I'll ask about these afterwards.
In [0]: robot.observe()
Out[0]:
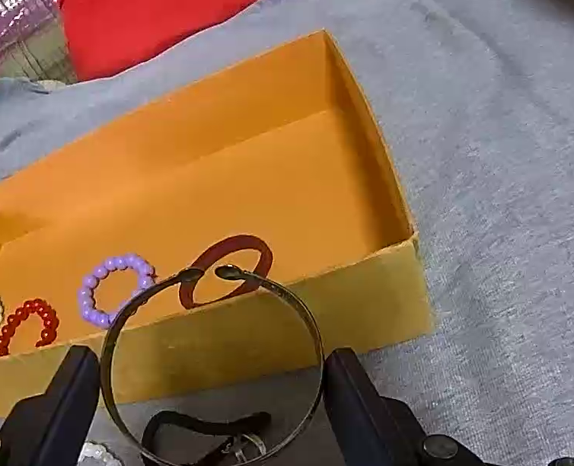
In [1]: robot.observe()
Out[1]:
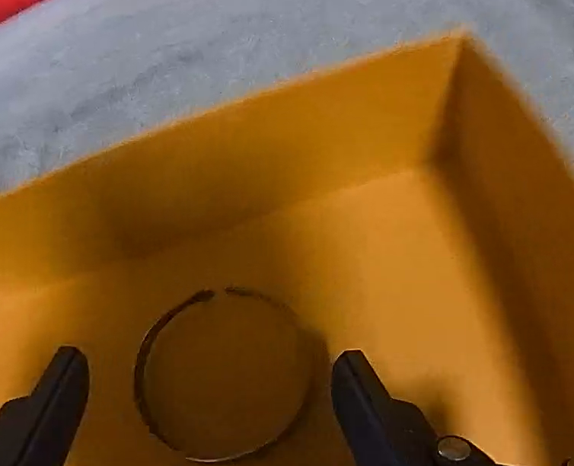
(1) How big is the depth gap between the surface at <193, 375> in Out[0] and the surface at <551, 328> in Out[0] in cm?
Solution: 3.1 centimeters
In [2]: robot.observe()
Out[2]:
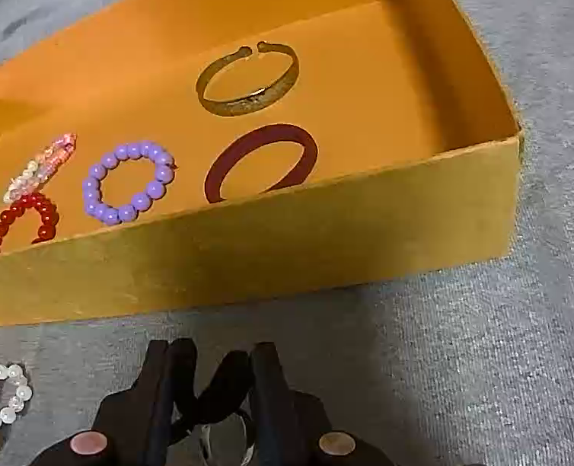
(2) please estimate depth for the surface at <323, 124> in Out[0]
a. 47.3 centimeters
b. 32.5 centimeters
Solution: b.
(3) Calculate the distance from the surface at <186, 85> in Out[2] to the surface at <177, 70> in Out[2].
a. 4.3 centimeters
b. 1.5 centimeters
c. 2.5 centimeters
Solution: c.
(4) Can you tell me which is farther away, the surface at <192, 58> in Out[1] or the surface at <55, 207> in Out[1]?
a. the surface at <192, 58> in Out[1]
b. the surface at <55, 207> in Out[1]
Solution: a.
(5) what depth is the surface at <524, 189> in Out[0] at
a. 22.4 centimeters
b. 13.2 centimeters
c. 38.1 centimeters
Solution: a.
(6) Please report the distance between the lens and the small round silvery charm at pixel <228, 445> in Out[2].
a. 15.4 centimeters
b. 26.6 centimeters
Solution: a.
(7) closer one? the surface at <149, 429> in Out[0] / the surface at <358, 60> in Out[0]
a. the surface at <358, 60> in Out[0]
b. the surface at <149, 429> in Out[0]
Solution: b.
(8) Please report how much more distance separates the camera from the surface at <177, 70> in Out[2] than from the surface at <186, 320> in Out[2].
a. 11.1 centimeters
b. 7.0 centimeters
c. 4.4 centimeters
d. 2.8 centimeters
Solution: a.
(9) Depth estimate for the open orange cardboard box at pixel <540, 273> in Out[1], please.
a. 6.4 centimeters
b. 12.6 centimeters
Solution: b.
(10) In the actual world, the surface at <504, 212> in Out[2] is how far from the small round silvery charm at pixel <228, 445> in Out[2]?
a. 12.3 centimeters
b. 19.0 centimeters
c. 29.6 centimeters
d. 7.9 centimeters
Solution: a.
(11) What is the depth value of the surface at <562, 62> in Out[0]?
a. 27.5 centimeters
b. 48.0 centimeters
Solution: a.
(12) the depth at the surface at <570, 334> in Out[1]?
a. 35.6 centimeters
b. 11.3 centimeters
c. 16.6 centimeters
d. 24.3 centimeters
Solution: b.
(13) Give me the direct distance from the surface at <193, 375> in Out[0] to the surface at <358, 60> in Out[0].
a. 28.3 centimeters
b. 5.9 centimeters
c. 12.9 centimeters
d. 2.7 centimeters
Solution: a.
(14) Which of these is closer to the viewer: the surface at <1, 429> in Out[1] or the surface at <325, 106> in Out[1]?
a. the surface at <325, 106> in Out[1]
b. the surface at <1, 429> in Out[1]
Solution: b.
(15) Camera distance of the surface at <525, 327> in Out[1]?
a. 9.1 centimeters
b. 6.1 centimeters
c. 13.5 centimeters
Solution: c.
